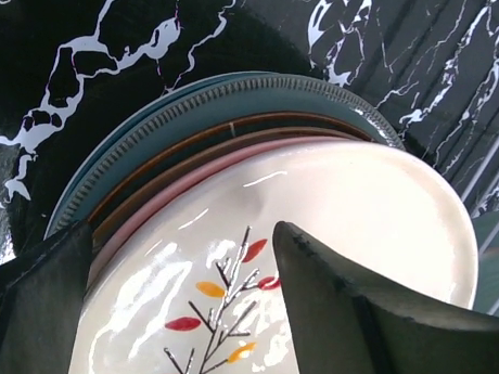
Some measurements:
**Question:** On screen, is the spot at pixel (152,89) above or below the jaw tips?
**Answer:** above

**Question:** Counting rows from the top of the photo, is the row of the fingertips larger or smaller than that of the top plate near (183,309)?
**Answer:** smaller

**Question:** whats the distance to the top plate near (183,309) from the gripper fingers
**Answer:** 1.4 in

